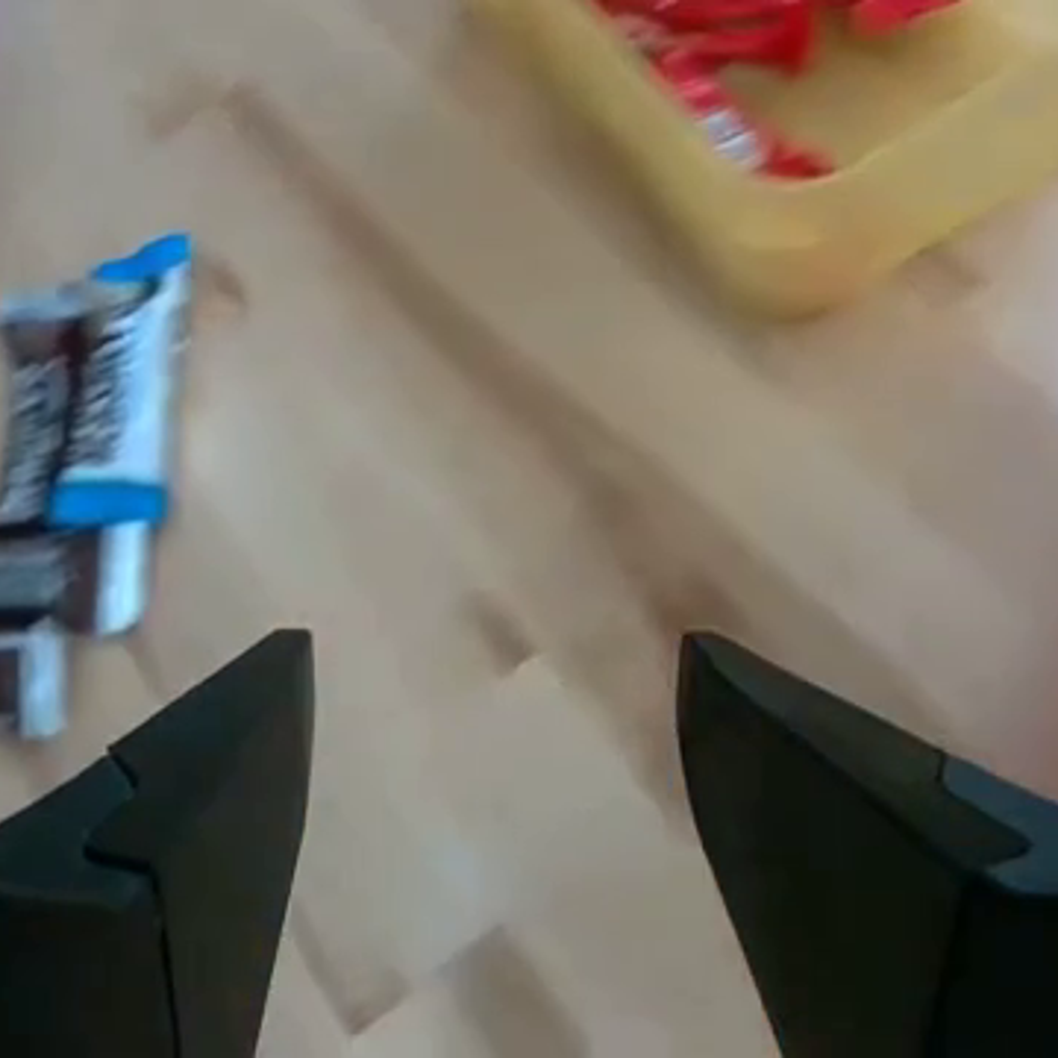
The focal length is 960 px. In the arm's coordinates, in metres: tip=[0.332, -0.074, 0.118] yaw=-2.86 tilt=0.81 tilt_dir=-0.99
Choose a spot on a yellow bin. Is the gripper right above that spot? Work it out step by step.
Yellow bin: pixel (965, 107)
Spot straight below the gripper: (637, 810)
Gap right in the image ~ 0.081 m
Gap up in the image ~ 0.120 m
Image right, in the arm's axes = (cos(yaw), sin(yaw)) = (cos(-2.86), sin(-2.86)) = (-0.961, -0.278)
Image up, in the arm's axes = (-sin(yaw), cos(yaw)) = (0.278, -0.961)
Move = gap right * image right + gap up * image up = 0.081 * (-0.961, -0.278) + 0.120 * (0.278, -0.961) = (-0.044, -0.138) m
Goal = tip + move = (0.332, -0.074) + (-0.044, -0.138) = (0.288, -0.212) m
Distance to move = sqrt((-0.044)**2 + (-0.138)**2) = 0.145 m
Lined up (within 0.02 m)? 0.145 >= 0.02, so no
